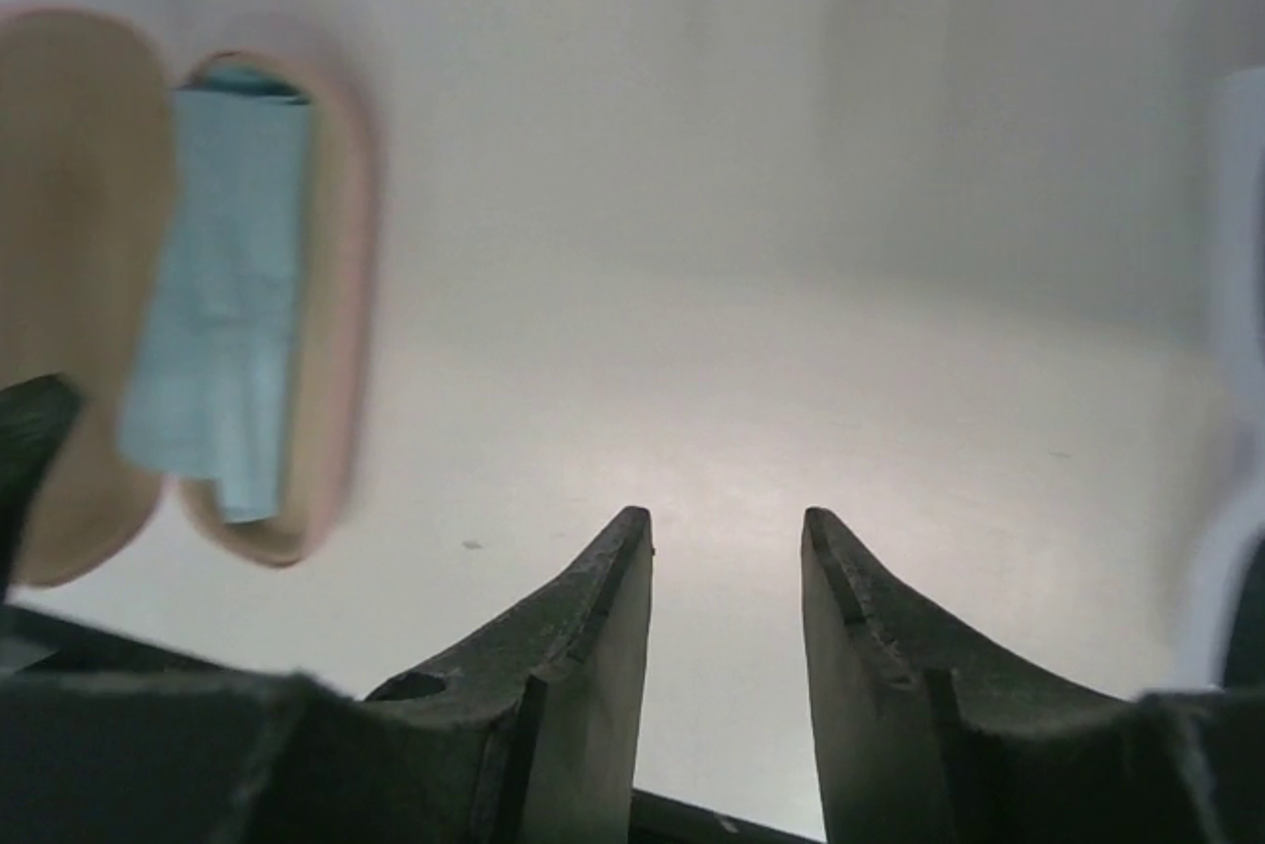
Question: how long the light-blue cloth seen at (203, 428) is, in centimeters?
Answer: 12.8cm.

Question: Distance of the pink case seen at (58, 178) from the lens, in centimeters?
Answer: 20.4cm.

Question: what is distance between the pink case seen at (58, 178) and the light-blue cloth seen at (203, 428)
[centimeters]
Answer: 8.7cm.

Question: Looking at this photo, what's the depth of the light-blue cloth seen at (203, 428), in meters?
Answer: 0.264m.

